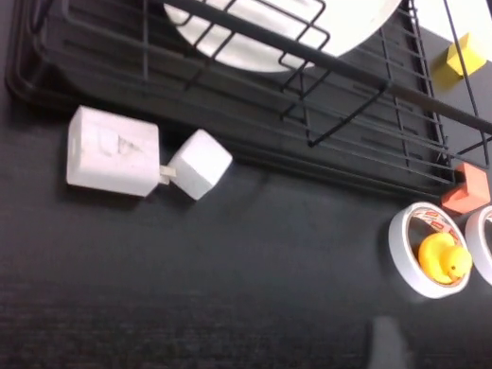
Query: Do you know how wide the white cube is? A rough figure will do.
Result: 38 mm
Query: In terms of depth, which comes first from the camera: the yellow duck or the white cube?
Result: The white cube
